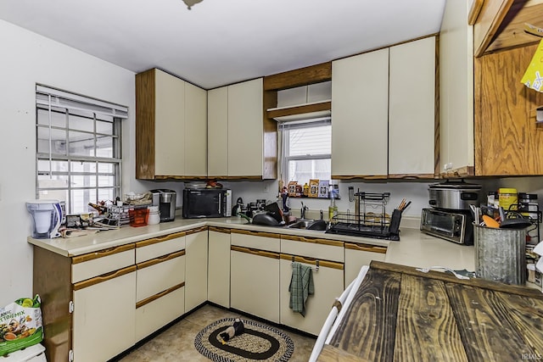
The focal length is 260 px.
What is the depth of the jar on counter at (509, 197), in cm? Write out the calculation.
Edge pixels: (507, 187), (507, 210)
Physical size ~ 11.7 cm
Apparent size = 210 - 187 = 23 px
Distance from the camera = focal length * physical size / apparent size = 260 * 11.7 / 23 = 132.3 cm
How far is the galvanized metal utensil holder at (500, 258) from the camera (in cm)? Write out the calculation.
Edge pixels: (500, 228), (500, 282)
Physical size ~ 20.6 cm
Apparent size = 282 - 228 = 54 px
Distance from the camera = focal length * physical size / apparent size = 260 * 20.6 / 54 = 99.2 cm
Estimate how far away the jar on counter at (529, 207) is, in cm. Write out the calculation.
Edge pixels: (531, 193), (531, 219)
Physical size ~ 12.3 cm
Apparent size = 219 - 193 = 26 px
Distance from the camera = focal length * physical size / apparent size = 260 * 12.3 / 26 = 123.0 cm
